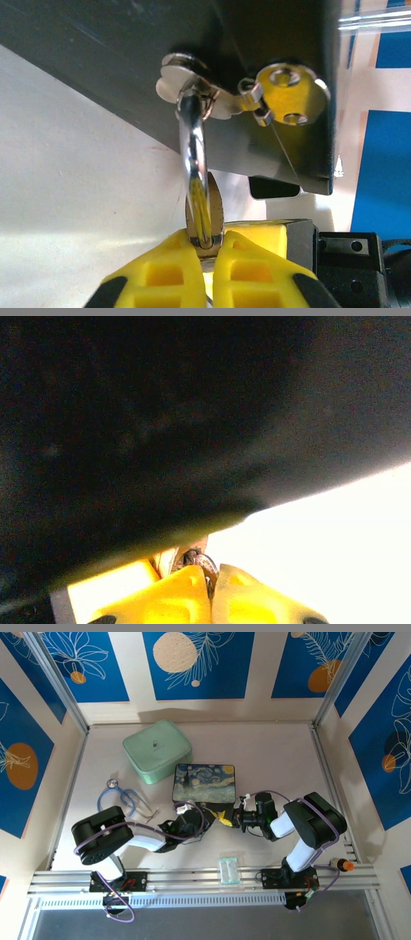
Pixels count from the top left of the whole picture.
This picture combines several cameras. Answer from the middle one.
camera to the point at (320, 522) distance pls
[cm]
~9.9cm
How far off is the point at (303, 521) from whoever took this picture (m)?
~0.110m
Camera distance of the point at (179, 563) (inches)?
~4.3in
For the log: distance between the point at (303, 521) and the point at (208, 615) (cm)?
~5.9cm
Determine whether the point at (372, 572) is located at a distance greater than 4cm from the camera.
yes
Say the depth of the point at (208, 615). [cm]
~6.4cm
